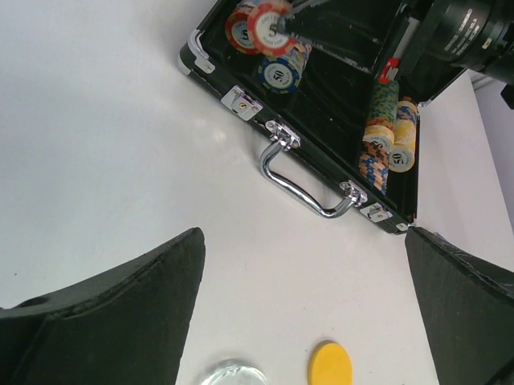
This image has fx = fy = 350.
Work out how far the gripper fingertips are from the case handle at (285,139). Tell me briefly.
roughly 16.1cm
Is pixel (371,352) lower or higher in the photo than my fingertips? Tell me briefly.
Pixel (371,352) is lower in the photo.
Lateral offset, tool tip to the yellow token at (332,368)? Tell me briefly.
2.1cm right.
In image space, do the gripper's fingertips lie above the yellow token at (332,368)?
Yes.
